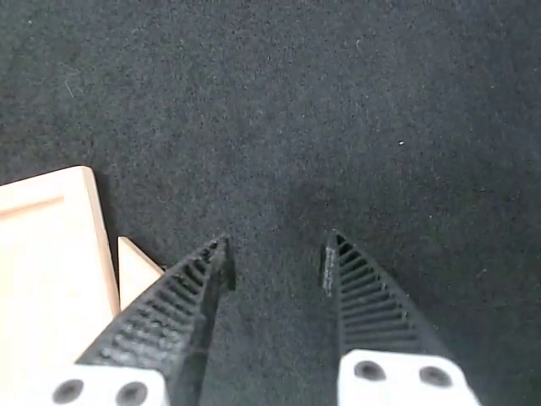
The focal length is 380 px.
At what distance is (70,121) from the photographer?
176mm

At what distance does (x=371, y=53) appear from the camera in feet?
0.541

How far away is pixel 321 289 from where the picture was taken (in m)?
0.157

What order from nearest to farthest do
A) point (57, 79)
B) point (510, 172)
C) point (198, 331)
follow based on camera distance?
point (198, 331)
point (510, 172)
point (57, 79)

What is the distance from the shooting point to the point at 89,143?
0.174m

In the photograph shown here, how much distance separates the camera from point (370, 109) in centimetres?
16.2

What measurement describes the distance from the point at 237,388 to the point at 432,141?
0.129 metres

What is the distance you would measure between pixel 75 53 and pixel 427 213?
0.564ft

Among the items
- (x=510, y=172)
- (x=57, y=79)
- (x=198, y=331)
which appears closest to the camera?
(x=198, y=331)

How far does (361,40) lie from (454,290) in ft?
0.362

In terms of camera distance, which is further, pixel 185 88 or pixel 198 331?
pixel 185 88

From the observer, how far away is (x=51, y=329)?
16.4cm

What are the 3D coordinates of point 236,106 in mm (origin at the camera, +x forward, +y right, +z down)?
(169, -13, -40)

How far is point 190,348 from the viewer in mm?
85

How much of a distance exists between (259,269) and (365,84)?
3.56 inches

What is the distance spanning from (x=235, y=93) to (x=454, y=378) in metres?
0.134

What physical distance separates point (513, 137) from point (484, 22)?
0.164ft

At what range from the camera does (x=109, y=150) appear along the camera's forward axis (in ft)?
0.568

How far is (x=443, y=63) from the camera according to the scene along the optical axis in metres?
0.161

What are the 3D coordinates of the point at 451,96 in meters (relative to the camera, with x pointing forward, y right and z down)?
(0.159, 0.077, -0.042)

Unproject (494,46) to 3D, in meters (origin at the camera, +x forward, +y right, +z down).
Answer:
(0.160, 0.095, -0.062)

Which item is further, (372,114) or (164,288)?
(372,114)

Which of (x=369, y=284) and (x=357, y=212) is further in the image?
(x=357, y=212)
